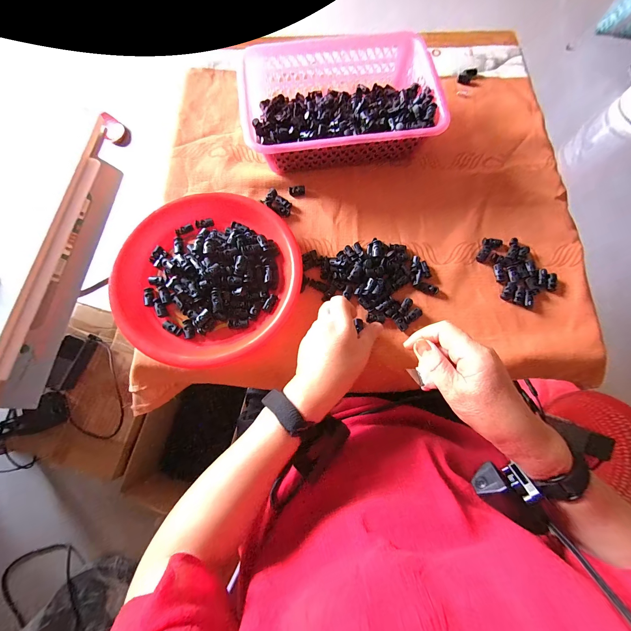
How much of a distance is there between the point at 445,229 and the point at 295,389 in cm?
35.2

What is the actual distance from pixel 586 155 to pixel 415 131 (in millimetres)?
1440

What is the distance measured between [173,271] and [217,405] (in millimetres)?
571

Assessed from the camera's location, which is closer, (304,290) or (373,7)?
(304,290)

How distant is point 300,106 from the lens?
44.8 cm

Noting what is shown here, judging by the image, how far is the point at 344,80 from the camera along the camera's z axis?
48.4cm

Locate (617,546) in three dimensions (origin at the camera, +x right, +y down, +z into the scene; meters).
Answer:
(0.269, 0.206, 0.240)

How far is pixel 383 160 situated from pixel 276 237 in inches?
9.18

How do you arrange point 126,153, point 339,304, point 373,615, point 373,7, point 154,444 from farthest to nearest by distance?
point 373,7
point 126,153
point 154,444
point 339,304
point 373,615

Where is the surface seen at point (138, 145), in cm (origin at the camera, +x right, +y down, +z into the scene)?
(-74.6, -71.4, 113.0)

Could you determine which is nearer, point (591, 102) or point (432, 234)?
point (432, 234)

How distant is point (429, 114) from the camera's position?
1.335 feet

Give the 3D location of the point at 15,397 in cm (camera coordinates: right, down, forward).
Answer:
(-50.4, 13.8, 45.2)

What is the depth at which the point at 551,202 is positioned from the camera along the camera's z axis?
43.8 cm

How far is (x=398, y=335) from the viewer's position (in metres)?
0.389

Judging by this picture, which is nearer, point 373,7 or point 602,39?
point 602,39

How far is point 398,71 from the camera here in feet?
1.587

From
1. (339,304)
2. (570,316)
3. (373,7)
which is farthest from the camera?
(373,7)

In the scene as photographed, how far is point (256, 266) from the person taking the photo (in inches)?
15.13

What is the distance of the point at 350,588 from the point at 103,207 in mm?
735

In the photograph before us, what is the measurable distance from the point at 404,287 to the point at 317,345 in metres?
0.173

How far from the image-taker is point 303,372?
309 millimetres

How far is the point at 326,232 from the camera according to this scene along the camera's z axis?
43.6cm
